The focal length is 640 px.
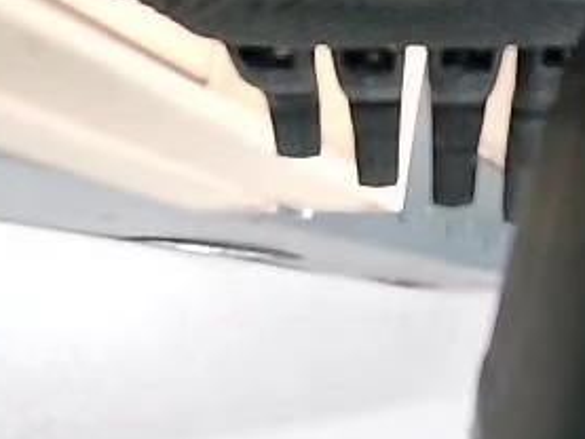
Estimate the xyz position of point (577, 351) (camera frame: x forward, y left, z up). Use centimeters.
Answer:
(6.7, -3.2, -1.5)

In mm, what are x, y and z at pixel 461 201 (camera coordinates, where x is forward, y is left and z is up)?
(147, -40, 4)

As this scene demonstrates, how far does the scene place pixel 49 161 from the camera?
0.985 ft

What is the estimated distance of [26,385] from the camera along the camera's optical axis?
72.0 cm

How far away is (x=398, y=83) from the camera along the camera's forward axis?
10.5 centimetres

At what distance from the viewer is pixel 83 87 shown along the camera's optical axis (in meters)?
0.21

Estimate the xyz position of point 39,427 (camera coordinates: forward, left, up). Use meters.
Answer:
(0.729, 0.261, -0.221)

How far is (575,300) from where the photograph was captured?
0.07m

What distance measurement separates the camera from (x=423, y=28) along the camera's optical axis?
0.236 feet

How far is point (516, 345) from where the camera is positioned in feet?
0.25

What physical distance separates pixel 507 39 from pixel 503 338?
38 millimetres

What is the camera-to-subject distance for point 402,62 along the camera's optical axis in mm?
102

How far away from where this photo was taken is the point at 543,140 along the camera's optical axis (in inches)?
2.77
